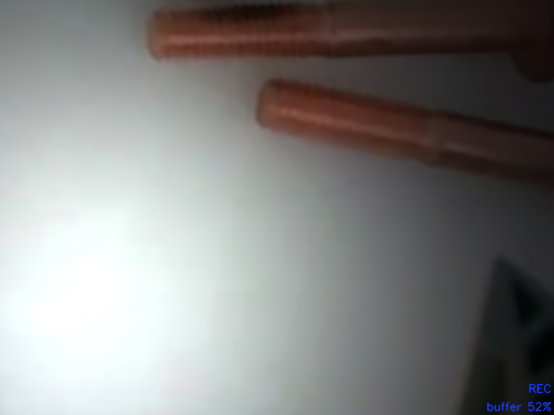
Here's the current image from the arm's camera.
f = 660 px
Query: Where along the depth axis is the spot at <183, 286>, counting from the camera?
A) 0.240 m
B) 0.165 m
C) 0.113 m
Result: A)
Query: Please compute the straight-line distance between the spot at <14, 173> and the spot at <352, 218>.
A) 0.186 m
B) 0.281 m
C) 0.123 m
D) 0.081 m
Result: C)
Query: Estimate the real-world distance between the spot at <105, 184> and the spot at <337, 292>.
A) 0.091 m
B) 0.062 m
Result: A)
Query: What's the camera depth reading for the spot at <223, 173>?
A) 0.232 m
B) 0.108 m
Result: A)
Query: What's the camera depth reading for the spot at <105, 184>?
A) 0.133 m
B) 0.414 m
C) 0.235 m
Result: C)
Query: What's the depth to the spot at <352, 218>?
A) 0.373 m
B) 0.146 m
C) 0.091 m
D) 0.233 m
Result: D)
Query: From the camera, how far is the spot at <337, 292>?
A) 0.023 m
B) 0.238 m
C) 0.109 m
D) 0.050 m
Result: B)
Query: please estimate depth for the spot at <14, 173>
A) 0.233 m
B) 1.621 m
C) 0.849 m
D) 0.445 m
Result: A)
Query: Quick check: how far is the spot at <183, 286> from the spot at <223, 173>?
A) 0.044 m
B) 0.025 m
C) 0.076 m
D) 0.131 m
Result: A)
